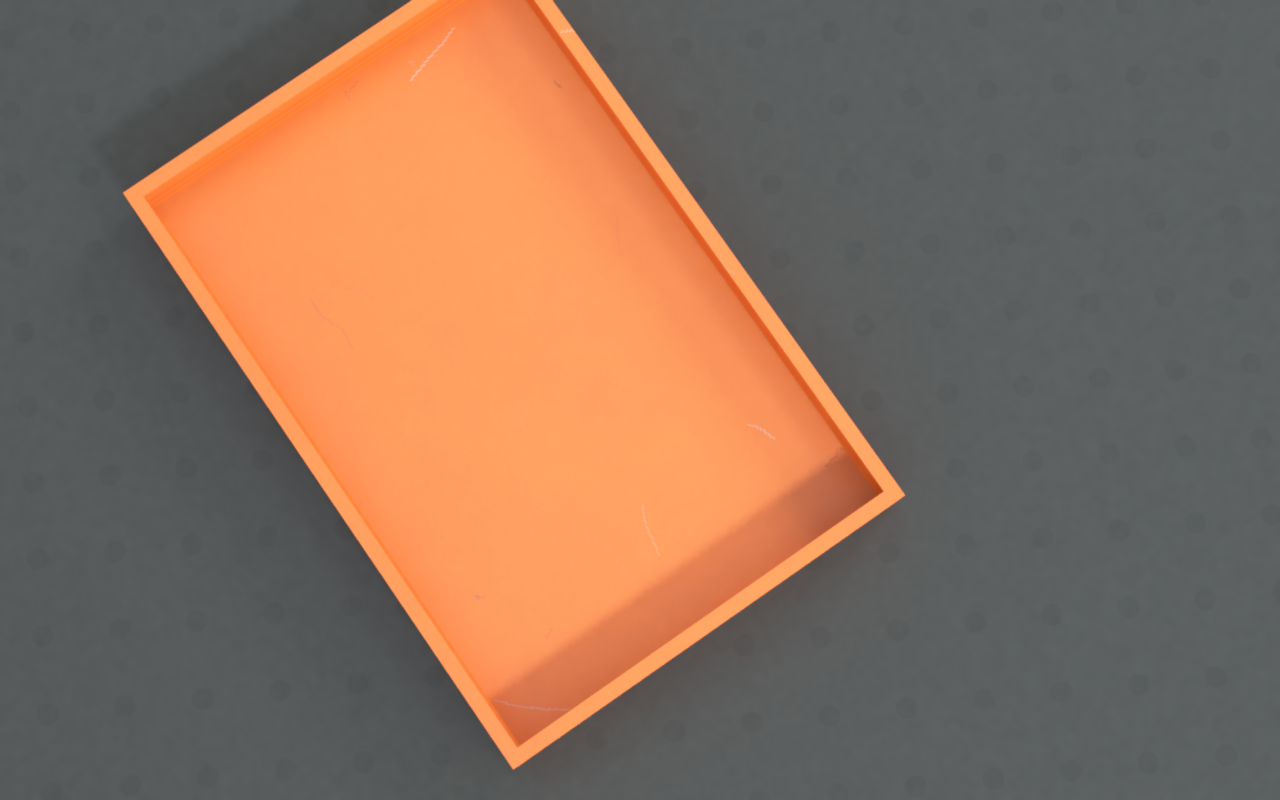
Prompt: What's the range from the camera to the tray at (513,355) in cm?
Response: 32.7 cm

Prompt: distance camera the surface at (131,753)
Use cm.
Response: 32.3 cm

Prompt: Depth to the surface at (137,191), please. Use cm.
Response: 32.3 cm

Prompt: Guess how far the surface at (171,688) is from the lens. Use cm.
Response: 32.4 cm

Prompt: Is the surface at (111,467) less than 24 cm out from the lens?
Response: no

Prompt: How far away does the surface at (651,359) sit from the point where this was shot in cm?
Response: 32.7 cm

